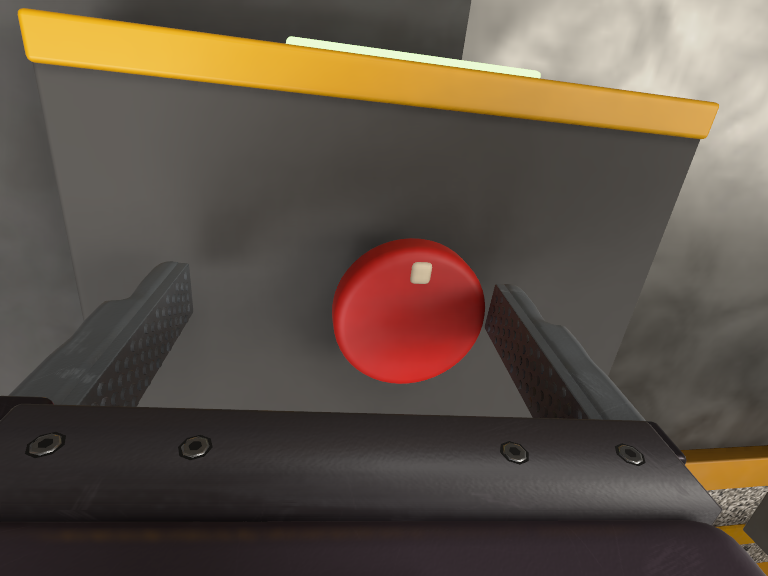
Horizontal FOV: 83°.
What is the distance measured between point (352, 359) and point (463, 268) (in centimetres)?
5.5

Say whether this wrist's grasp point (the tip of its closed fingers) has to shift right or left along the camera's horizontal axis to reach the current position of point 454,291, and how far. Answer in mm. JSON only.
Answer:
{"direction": "right", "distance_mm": 40}

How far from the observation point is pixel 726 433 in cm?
36.7

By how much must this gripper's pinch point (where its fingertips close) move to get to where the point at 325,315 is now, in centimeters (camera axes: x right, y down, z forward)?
(-1.3, 0.9, 3.5)

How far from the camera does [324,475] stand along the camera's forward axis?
2.52 inches

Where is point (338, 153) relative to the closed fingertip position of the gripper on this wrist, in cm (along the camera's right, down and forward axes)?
(-0.4, -5.5, 0.6)

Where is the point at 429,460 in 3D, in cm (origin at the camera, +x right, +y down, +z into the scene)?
(0.7, 2.7, 6.9)

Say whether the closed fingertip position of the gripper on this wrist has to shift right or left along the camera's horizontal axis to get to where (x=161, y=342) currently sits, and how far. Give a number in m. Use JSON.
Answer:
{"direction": "left", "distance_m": 0.053}

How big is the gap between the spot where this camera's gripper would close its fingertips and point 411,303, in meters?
0.024

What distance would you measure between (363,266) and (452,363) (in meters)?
0.056

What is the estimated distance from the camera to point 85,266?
171 mm

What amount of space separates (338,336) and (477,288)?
5.5 centimetres

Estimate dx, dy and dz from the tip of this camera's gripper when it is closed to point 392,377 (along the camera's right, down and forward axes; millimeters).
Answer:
(17, 33, 13)

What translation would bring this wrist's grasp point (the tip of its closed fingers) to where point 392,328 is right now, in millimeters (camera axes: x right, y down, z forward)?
(17, 12, 3)

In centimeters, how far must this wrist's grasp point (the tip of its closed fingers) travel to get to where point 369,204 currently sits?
4.2

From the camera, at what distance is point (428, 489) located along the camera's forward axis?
0.210 ft

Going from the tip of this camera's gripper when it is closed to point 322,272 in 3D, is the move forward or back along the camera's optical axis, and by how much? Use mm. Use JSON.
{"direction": "forward", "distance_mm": 26}

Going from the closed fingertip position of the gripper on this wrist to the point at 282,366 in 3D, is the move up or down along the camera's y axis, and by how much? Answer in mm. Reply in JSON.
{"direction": "down", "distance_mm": 33}

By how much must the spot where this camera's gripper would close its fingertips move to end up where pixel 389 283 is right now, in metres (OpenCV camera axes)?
(0.016, -0.005, -0.006)

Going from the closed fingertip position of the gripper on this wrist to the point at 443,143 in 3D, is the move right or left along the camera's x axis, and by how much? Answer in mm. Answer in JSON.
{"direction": "right", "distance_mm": 38}
